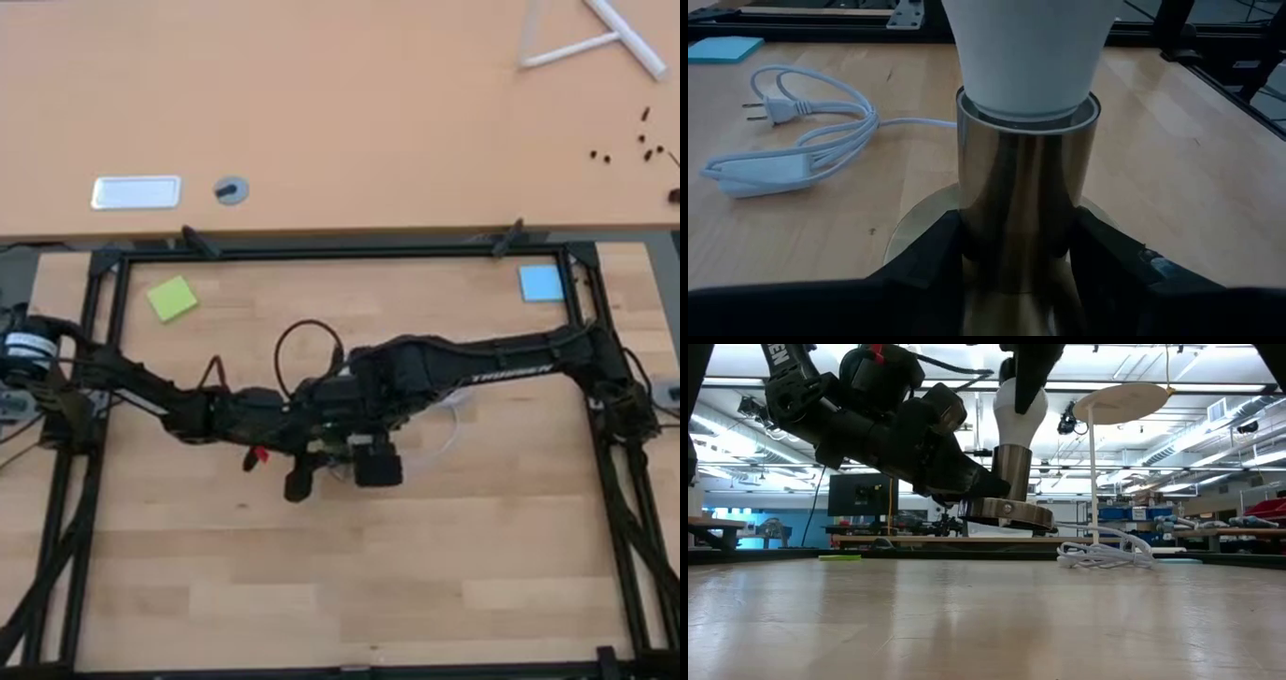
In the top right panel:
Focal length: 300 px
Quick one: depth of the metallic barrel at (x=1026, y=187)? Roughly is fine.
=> 0.08 metres
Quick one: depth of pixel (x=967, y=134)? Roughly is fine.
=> 0.08 metres
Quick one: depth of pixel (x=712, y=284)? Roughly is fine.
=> 0.17 metres
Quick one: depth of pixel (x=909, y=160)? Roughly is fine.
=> 0.26 metres
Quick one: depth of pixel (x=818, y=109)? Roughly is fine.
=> 0.30 metres
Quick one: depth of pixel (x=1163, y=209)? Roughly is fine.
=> 0.23 metres
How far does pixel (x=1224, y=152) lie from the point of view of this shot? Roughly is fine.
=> 0.29 metres
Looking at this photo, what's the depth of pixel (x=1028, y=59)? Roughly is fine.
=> 0.06 metres
